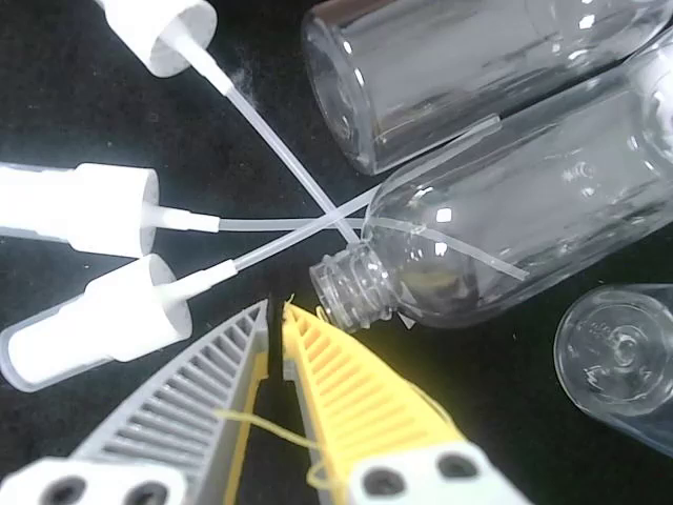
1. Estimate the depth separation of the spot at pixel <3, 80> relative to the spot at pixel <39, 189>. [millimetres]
35 millimetres
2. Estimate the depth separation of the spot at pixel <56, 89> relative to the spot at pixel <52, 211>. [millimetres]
32 millimetres
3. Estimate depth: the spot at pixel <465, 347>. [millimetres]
168 millimetres
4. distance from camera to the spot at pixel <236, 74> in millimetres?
184 millimetres
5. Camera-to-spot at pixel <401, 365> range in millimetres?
169 millimetres
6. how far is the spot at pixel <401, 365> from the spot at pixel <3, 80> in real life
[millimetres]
192 millimetres
